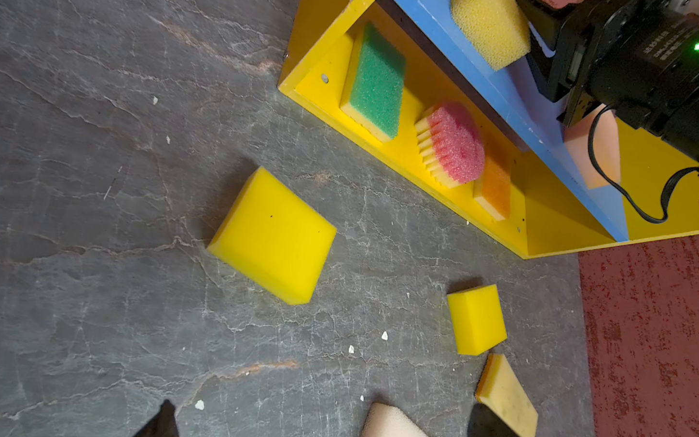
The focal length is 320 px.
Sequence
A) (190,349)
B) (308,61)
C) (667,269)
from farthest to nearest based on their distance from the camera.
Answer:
1. (667,269)
2. (308,61)
3. (190,349)

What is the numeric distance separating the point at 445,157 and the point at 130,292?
362mm

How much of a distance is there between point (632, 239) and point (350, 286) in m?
0.433

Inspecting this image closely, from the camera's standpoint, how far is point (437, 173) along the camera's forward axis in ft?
1.445

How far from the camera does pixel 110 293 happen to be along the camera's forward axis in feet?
0.636

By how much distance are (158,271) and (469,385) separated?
0.388 metres

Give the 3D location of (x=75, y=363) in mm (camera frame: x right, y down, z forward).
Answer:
(-162, 80, 174)

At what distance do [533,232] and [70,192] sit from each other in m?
0.641

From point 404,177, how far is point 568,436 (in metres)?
0.524

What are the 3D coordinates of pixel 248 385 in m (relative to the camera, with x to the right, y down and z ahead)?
(-0.078, 0.120, 0.237)

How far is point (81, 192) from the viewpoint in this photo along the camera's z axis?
19.7 centimetres

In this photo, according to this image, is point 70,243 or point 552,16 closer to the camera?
point 70,243

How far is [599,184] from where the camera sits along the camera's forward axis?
1.405ft

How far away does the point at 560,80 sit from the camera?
10.64 inches

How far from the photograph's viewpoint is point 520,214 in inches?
23.73

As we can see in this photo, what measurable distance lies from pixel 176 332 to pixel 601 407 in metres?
0.867

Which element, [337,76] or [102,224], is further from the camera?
[337,76]

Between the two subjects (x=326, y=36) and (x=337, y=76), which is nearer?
(x=326, y=36)

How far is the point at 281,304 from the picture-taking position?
27.2 centimetres

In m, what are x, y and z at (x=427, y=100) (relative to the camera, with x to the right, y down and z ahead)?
(0.107, -0.154, 0.480)

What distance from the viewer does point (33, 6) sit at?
0.667 ft

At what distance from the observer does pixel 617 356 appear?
0.726 meters

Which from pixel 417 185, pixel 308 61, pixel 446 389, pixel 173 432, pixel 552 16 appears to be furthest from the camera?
pixel 417 185
